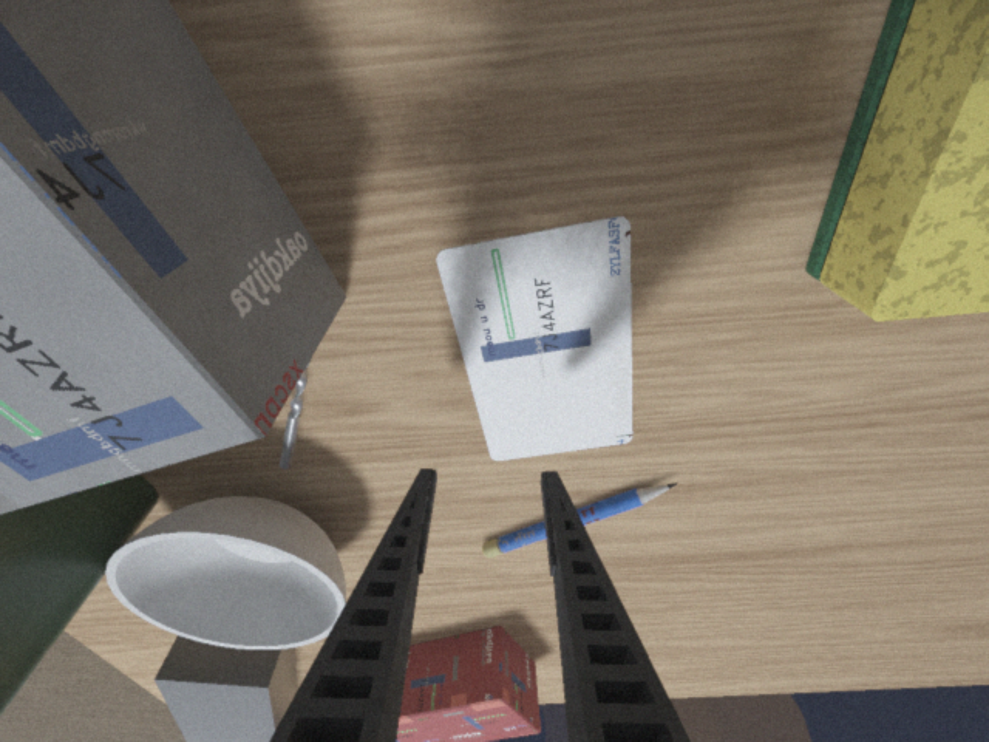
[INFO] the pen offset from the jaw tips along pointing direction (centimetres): 2.9
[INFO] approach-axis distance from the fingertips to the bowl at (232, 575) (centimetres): 2.4
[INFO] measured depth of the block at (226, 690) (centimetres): 21.9
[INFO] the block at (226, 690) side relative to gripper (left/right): left
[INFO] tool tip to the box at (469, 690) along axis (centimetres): 1.0
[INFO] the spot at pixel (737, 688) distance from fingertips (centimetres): 31.0
